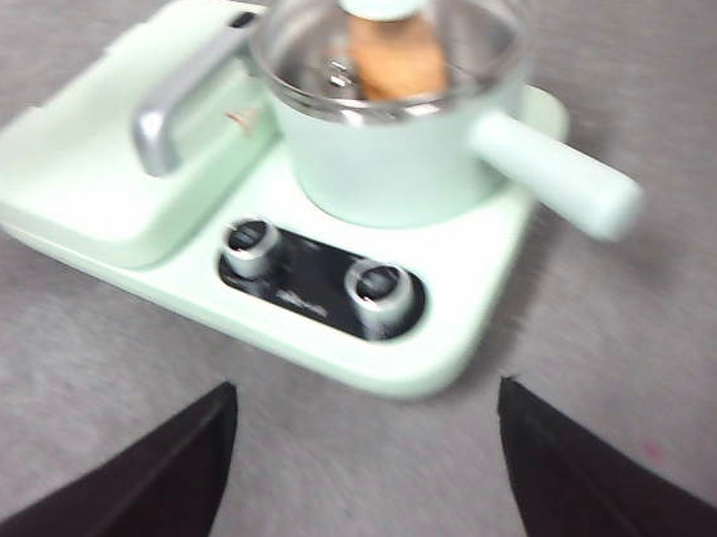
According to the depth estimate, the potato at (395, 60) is 32.1 centimeters from the camera.
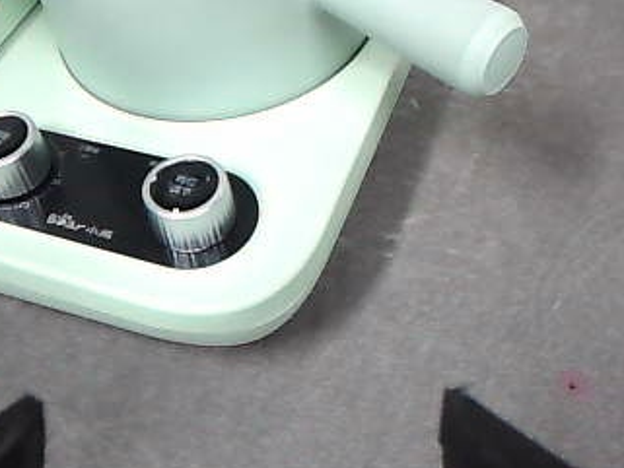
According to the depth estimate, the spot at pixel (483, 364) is 35.2 centimeters from the camera.
